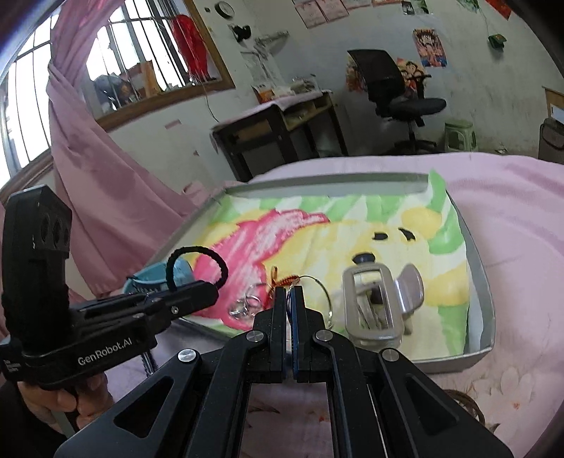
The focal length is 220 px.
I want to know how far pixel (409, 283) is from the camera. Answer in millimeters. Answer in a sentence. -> The camera is separated from pixel (409, 283) by 116 mm.
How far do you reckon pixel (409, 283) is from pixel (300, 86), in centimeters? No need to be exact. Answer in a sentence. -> The distance from pixel (409, 283) to pixel (300, 86) is 163 cm.
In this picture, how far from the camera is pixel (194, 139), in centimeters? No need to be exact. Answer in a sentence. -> Pixel (194, 139) has a depth from the camera of 89 cm.
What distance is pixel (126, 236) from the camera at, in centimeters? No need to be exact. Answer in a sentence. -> The distance between the lens and pixel (126, 236) is 50 cm.
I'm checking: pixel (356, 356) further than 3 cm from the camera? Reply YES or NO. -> YES
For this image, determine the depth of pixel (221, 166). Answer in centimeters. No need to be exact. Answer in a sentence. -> From where the picture was taken, pixel (221, 166) is about 104 cm away.
